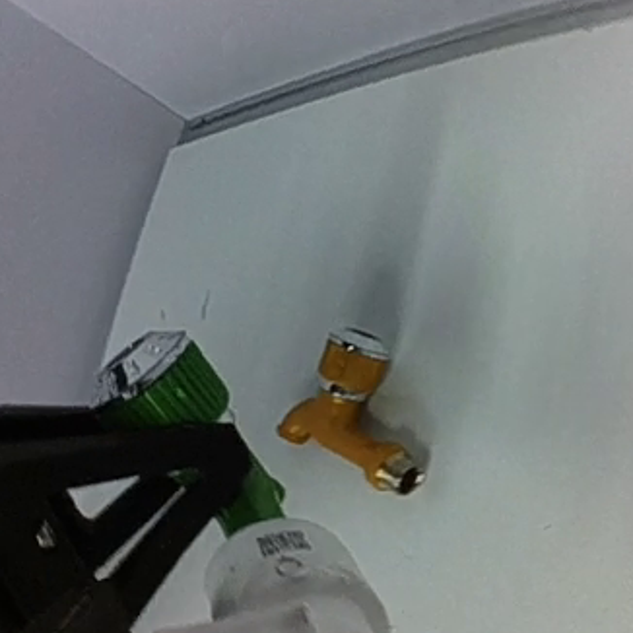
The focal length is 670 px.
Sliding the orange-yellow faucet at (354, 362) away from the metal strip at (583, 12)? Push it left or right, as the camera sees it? Left.
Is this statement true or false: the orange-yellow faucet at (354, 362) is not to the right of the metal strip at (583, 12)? True.
